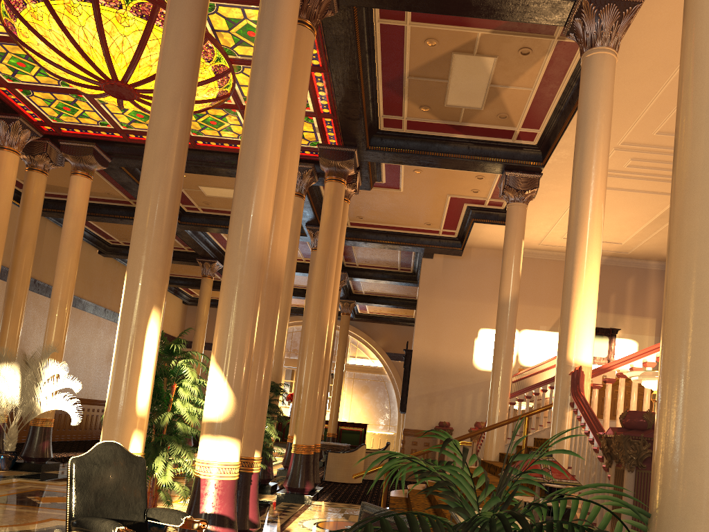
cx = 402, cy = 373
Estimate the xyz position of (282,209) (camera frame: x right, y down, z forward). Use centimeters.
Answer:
(-122, -164, 602)

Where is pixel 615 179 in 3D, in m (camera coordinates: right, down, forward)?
(3.96, -3.62, 11.27)

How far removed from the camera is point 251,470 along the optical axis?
580cm

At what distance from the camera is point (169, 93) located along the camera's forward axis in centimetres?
522

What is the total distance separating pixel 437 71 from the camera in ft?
27.0

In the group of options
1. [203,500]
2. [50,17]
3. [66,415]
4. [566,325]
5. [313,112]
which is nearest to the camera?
[203,500]

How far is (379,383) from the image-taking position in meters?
26.9

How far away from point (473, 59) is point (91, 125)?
7119 millimetres

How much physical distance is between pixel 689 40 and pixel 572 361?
4.23 meters

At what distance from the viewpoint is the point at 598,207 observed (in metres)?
6.03

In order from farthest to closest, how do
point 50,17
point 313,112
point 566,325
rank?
1. point 313,112
2. point 50,17
3. point 566,325

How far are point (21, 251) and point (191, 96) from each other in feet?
24.1

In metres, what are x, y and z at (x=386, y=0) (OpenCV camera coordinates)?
(-0.23, -4.03, 6.51)

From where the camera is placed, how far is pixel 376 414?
26789mm

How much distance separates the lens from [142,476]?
150 inches

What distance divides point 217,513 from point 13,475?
6728 millimetres

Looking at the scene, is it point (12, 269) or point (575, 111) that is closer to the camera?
point (575, 111)

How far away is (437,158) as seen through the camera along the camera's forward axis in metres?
10.2

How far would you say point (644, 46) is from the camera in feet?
24.6

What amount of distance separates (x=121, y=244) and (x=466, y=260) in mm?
10848

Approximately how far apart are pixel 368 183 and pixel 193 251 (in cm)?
933

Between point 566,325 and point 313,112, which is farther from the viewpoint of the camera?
point 313,112

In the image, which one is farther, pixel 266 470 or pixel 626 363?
pixel 266 470
